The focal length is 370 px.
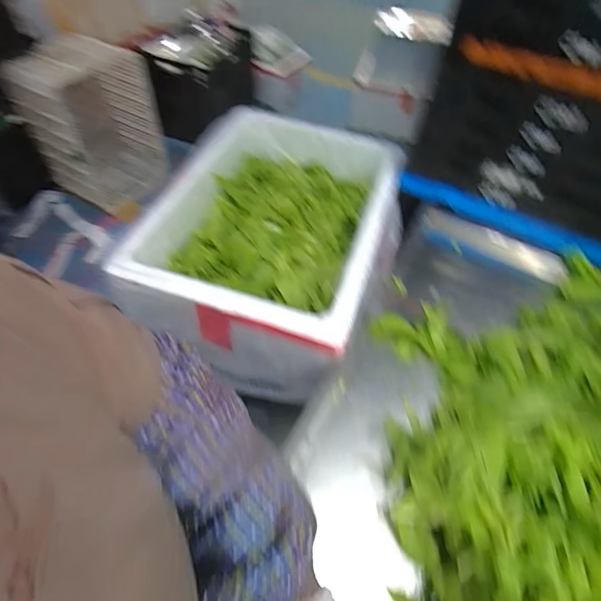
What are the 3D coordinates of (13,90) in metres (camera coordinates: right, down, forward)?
(-1.191, -0.868, 1.585)

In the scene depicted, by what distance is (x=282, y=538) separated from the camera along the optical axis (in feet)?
0.880

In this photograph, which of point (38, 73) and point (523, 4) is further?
point (38, 73)

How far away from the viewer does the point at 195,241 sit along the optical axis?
0.758 metres

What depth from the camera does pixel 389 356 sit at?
0.576m

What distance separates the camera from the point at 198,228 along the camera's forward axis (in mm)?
774

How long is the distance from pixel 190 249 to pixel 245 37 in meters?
1.985

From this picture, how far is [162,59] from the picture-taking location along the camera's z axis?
1.950 m

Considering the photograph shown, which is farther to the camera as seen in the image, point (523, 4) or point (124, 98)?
point (124, 98)

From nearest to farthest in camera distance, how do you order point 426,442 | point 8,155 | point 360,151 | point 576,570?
point 576,570
point 426,442
point 360,151
point 8,155

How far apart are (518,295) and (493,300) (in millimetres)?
48

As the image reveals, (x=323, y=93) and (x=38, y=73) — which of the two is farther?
(x=323, y=93)

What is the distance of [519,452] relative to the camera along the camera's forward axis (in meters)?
0.413

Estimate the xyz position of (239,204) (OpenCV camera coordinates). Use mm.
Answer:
(-133, -212, 831)

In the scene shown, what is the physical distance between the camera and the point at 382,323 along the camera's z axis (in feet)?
1.907

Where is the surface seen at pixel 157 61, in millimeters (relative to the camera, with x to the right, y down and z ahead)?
(-727, -1217, 1943)

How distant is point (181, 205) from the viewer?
28.84 inches

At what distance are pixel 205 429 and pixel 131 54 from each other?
1899 millimetres

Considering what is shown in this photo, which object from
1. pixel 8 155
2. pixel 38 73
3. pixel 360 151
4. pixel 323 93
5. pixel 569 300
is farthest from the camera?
pixel 323 93

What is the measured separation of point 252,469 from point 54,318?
0.587 ft

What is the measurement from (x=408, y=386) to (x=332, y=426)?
0.128 m

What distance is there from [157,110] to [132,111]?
0.488 feet

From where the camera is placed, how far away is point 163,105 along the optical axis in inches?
80.22
